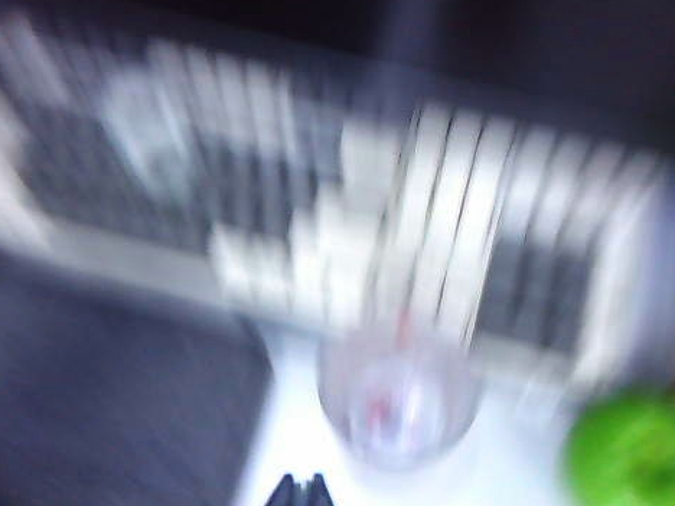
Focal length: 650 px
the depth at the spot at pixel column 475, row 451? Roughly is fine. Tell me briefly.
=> The spot at pixel column 475, row 451 sits about 0.40 m away.
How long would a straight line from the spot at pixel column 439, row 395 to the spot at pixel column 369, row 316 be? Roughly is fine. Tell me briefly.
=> Just about 0.07 m.
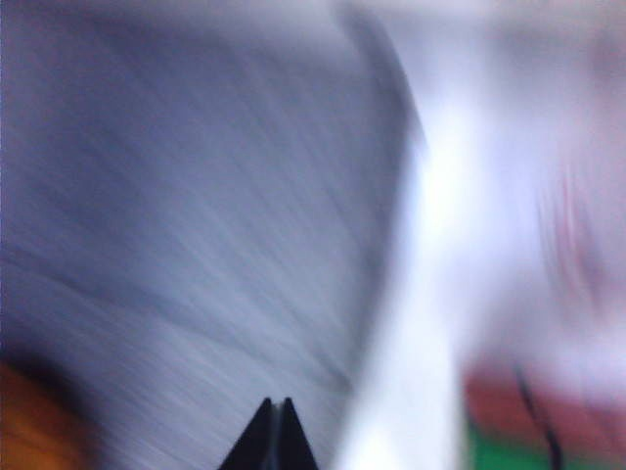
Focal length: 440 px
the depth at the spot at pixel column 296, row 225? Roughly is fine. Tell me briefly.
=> The spot at pixel column 296, row 225 sits about 0.15 m away.
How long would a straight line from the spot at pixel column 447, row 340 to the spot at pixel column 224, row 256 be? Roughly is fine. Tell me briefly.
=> Just about 0.09 m.
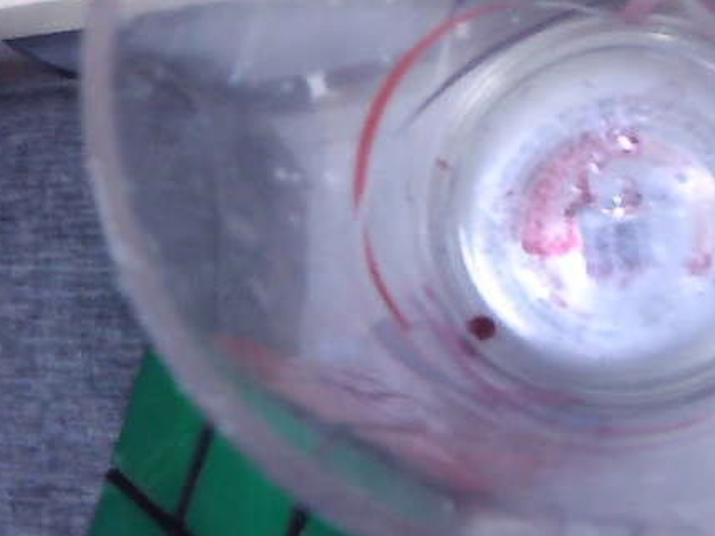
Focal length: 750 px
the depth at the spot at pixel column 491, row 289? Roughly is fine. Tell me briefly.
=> The spot at pixel column 491, row 289 sits about 0.14 m away.
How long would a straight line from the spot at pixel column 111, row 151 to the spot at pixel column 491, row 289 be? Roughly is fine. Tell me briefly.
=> Just about 0.08 m.
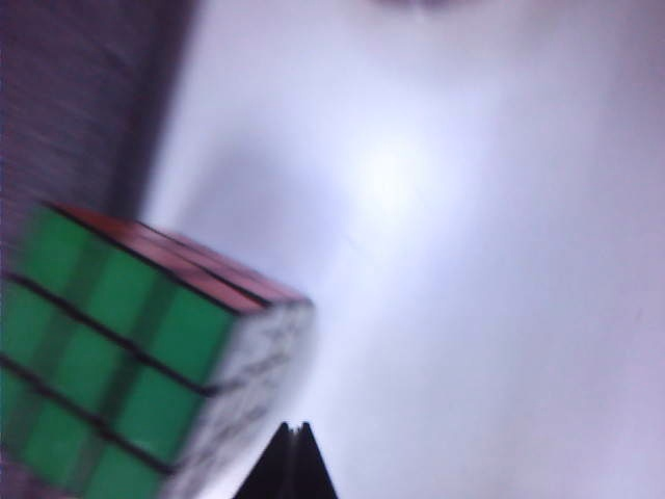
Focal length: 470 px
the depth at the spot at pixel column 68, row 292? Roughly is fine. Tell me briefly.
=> The spot at pixel column 68, row 292 sits about 0.11 m away.
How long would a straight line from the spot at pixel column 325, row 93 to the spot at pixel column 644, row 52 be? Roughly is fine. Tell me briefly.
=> Just about 0.10 m.
